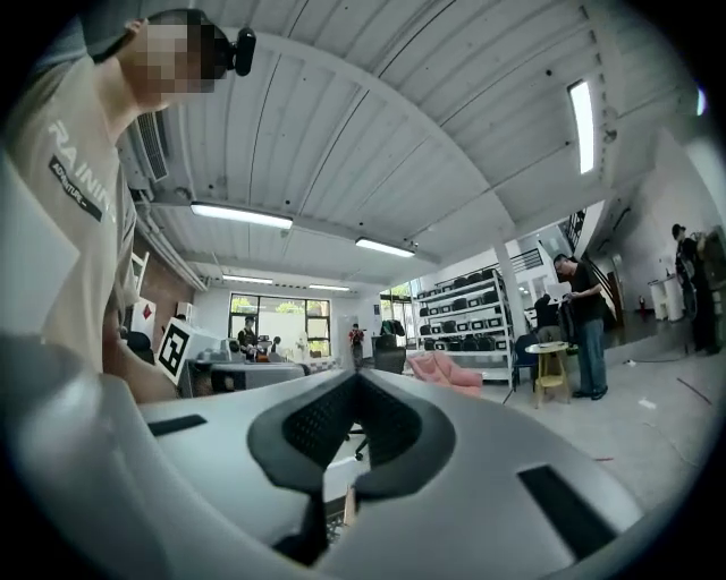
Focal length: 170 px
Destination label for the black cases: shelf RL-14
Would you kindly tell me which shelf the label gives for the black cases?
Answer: Shelf RL-14.
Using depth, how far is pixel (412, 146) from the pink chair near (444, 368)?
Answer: My estimate is 258 cm.
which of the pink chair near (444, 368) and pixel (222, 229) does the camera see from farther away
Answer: Pixel (222, 229) is the farther one.
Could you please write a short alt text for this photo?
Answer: A fisheye view from a gripper shows a bright workshop with several people, storage shelves and a corrugated ceiling.
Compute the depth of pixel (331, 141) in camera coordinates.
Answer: That's 133 cm.
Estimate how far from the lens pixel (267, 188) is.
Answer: That's 179 cm.
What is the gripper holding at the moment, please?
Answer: Nothing that I can see.
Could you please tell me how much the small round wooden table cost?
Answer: I'm afraid the photo can't show what the table cost, so I can't tell.
